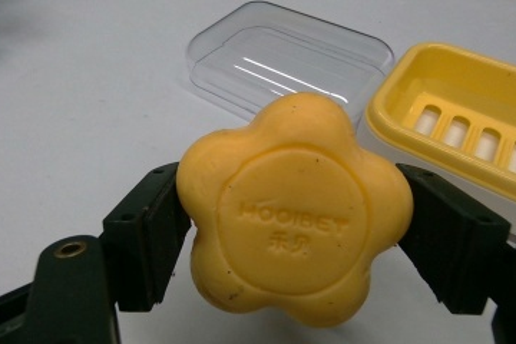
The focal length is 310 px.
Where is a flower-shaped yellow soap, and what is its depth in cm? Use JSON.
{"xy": [297, 201], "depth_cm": 7.0}
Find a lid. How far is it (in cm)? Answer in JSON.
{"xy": [271, 53], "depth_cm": 24.5}
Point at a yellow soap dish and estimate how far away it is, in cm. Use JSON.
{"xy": [467, 111], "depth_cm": 19.1}
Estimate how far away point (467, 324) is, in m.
0.130
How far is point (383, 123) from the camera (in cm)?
15.0
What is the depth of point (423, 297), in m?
0.136
